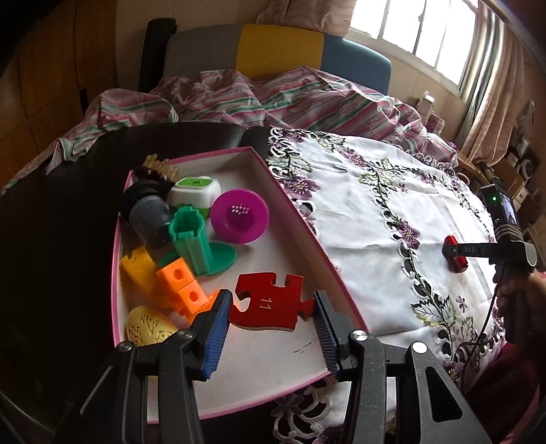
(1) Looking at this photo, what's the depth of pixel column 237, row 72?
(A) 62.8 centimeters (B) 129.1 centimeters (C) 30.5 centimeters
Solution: (A) 62.8 centimeters
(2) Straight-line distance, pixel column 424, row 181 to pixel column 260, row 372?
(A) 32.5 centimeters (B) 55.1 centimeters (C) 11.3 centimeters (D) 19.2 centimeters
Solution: (B) 55.1 centimeters
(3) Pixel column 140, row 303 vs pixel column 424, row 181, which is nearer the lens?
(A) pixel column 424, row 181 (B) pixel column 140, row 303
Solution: (B) pixel column 140, row 303
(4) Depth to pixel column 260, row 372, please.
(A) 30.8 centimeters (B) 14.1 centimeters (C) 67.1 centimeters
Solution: (B) 14.1 centimeters
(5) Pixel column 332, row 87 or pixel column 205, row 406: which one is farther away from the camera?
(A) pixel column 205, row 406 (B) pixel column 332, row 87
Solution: (B) pixel column 332, row 87
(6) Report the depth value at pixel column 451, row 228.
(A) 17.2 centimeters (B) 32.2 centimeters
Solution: (B) 32.2 centimeters
